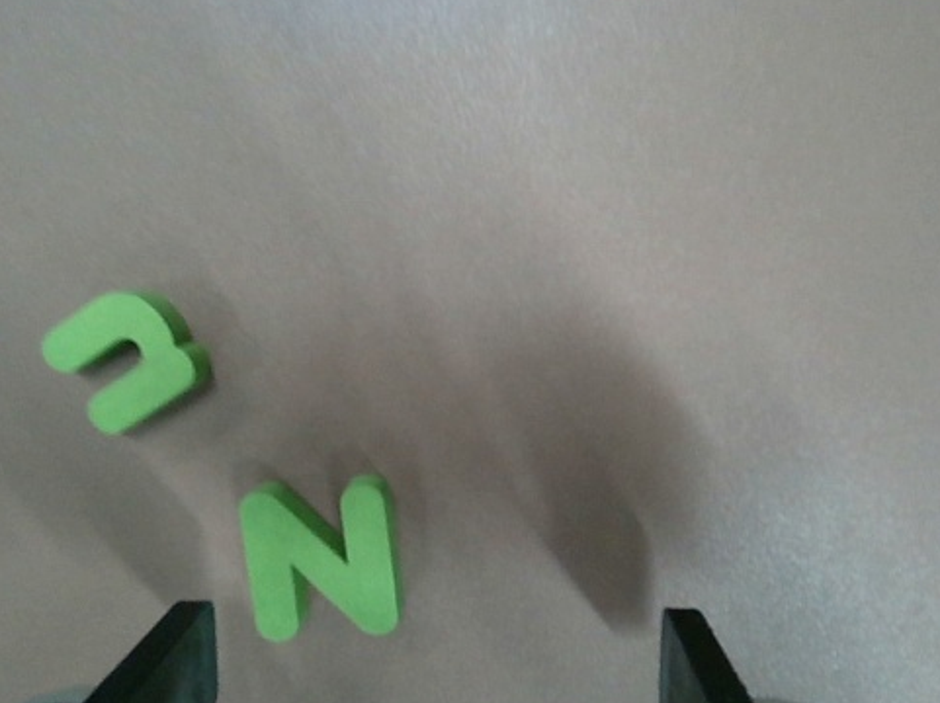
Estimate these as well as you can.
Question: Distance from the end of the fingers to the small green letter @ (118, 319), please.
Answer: 9.4 cm

